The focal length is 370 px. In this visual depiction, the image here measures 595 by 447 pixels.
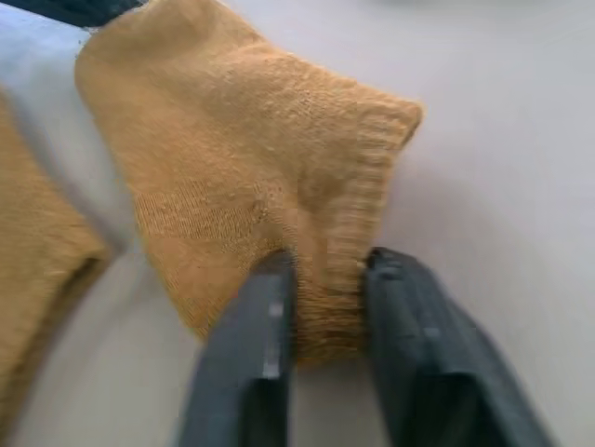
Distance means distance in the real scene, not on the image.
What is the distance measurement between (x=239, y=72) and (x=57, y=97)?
0.098 metres

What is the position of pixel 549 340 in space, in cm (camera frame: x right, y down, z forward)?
(6.1, 2.8, 8.6)

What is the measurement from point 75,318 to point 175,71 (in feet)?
0.302

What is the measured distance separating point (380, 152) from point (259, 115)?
1.61 inches

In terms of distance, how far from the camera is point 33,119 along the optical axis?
156 millimetres

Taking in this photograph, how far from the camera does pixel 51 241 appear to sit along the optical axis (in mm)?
120

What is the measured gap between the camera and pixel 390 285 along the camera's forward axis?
7.2 centimetres

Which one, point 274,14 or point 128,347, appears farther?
point 274,14

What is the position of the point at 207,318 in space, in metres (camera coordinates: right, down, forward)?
(-0.021, 0.024, 0.092)

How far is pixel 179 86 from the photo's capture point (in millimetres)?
132

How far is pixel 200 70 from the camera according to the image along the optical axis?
13.0 cm

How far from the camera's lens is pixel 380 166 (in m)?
0.089

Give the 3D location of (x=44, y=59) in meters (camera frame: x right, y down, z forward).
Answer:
(-0.120, -0.079, 0.175)

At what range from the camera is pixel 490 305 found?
9.1 centimetres

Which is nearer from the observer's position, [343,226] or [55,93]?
[343,226]

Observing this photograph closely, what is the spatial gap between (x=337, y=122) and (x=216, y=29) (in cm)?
7.7

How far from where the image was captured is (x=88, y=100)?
0.453 feet

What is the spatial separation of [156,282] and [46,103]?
108 mm

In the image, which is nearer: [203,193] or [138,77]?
[203,193]

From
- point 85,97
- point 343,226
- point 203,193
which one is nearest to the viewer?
point 343,226

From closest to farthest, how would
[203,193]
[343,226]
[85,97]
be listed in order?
1. [343,226]
2. [203,193]
3. [85,97]

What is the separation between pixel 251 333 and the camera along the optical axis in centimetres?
6.3
